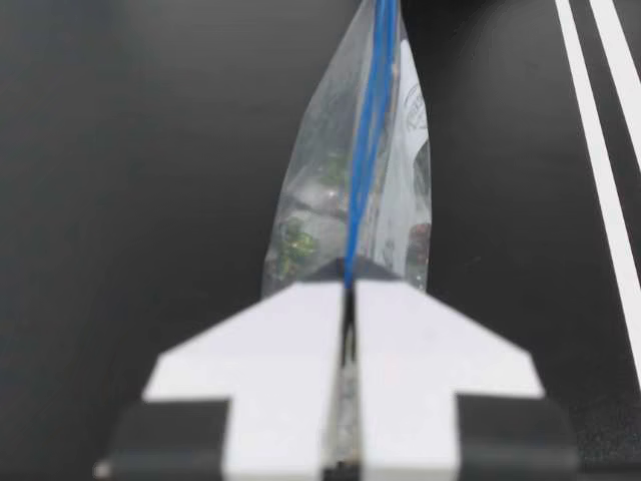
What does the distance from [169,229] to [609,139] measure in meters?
0.26

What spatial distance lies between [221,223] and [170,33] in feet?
0.59

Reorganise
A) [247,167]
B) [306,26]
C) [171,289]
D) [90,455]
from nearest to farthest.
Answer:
[90,455] → [171,289] → [247,167] → [306,26]

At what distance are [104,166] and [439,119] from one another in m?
0.20

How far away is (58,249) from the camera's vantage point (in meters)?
0.31

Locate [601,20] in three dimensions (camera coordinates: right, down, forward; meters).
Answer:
(0.191, -0.159, 0.467)

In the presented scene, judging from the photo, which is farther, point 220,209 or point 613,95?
point 613,95

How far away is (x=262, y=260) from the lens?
314 millimetres

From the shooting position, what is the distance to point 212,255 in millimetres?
314

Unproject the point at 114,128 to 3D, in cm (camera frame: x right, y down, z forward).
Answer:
(-13.1, -6.3, 37.1)

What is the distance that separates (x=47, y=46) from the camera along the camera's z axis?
0.42 m

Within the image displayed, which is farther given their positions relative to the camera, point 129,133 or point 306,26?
point 306,26

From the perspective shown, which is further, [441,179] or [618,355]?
[441,179]

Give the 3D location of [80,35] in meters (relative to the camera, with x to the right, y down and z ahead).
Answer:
(-0.175, -0.136, 0.430)

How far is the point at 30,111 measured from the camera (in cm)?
37.8

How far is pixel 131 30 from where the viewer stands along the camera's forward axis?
436mm

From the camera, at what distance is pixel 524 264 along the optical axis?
1.044ft

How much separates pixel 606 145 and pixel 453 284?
0.482ft

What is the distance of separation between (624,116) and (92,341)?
1.087 feet

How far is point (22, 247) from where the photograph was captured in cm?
31.3

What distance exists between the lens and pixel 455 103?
398 millimetres

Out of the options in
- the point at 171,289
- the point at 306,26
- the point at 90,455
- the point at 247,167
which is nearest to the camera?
the point at 90,455

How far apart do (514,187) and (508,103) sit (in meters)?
0.07
